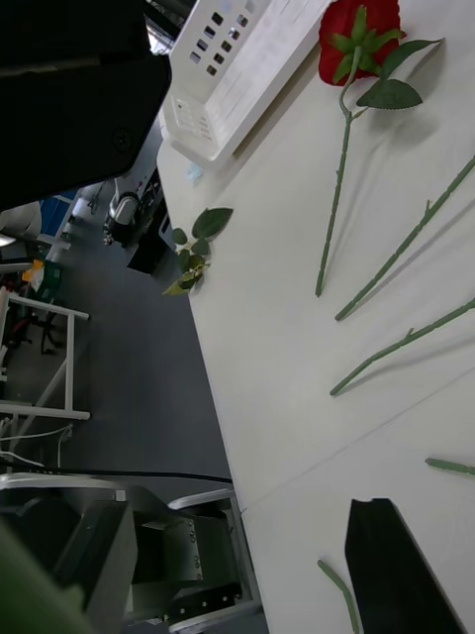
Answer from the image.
### How far off is point column 380, row 355 from whoever took this picture? Roughly is fine.
Roughly 36 cm from the viewpoint.

### How much depth separates point column 446, row 143 from point column 173, row 60? Roughly is fine.
Close to 38 cm.

### Give the depth of point column 23, row 340 relative to the camera. Roughly is fine.
It's 435 cm away.

### Compute the depth of point column 325, row 311 in camera coordinates. Roughly is fine.
Maybe 44 cm.

### What distance separates point column 82, row 323 from the camera? Roughly is fine.
About 355 cm from the camera.

### Where along the depth axis is point column 254, row 81, counting from the camera? Roughly is fine.
I'd estimate 67 cm.

### Measure how far point column 82, row 323 and point column 23, row 340 are from each other. Roughly is fine.
About 128 cm.

